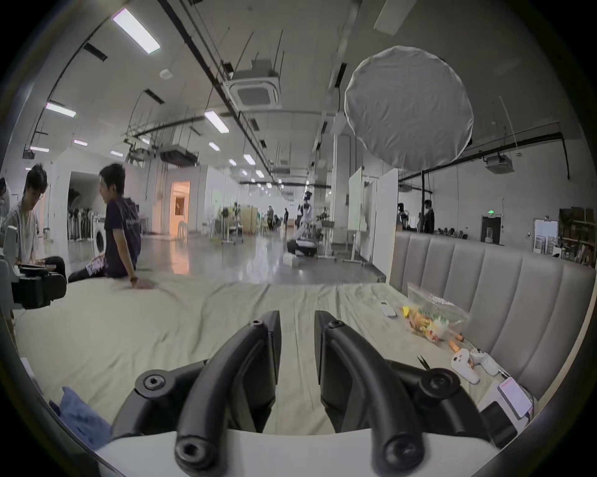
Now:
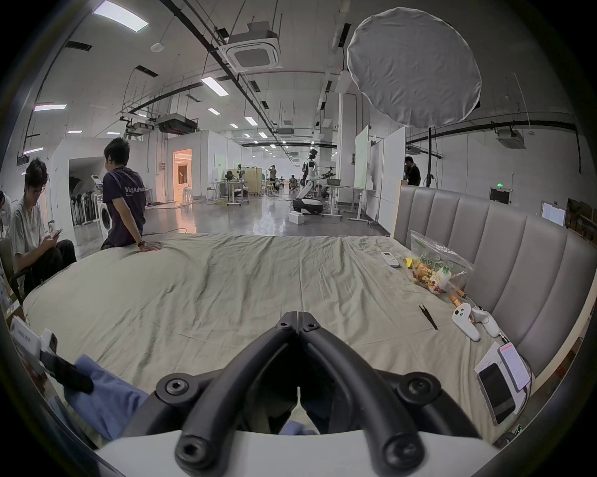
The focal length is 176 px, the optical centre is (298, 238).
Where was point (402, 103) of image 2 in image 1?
[397, 148]
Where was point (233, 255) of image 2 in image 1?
[228, 305]
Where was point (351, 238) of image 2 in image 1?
[346, 286]
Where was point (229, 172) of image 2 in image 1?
[226, 210]
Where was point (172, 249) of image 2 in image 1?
[164, 291]
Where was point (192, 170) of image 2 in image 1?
[189, 203]
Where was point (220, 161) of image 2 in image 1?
[217, 198]
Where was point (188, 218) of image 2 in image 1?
[182, 253]
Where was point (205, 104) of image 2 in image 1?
[207, 139]
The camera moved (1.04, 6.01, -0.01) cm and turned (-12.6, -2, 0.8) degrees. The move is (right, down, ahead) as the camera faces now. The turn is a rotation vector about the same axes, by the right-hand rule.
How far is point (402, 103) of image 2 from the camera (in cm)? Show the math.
Match in image 1: (397, 148)
Lens distortion: too large to triangulate
Depth ≈ 77.0 cm
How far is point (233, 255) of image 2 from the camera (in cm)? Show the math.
Match in image 1: (228, 305)
Lens distortion: too large to triangulate
Depth ≈ 74.9 cm
